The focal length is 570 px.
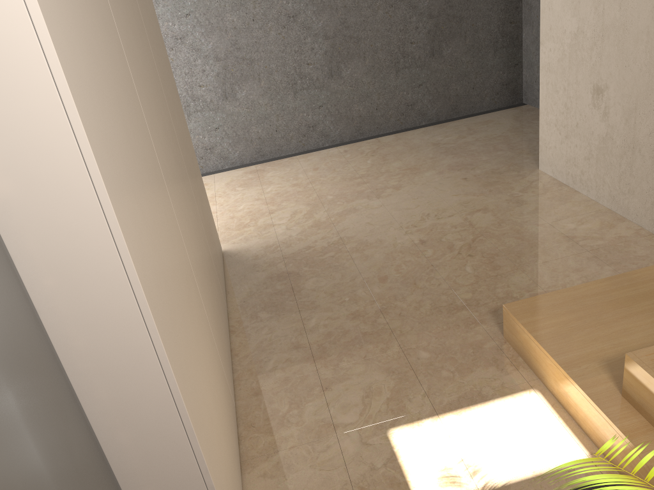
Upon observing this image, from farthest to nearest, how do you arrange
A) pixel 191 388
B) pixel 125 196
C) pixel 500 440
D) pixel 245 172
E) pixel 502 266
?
pixel 245 172
pixel 502 266
pixel 500 440
pixel 191 388
pixel 125 196

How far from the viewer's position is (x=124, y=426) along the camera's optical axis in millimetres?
1381

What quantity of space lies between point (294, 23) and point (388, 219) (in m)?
2.26

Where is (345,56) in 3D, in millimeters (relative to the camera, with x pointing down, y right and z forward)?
(-1745, 174, 5237)

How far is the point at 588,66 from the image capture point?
3347mm

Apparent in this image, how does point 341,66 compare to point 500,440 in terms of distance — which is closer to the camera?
point 500,440

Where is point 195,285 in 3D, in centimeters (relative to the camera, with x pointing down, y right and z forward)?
(15, -49, 209)

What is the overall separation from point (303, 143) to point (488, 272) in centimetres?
291

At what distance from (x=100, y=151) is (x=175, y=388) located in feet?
1.92

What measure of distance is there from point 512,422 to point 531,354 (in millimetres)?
327

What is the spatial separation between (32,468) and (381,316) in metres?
2.11

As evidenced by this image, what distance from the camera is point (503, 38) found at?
547cm

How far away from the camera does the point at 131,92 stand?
1.71m

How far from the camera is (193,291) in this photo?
6.62ft

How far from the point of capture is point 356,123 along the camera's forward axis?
5.53 metres

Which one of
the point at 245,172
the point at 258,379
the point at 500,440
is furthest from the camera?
the point at 245,172

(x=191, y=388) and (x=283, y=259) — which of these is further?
(x=283, y=259)

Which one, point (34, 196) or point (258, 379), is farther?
point (258, 379)

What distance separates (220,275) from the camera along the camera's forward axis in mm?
3250

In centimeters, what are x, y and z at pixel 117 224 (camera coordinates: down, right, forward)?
(-4, -43, 117)

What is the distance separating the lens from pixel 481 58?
5508 millimetres

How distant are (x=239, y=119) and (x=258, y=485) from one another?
152 inches

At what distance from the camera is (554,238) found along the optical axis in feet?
10.7
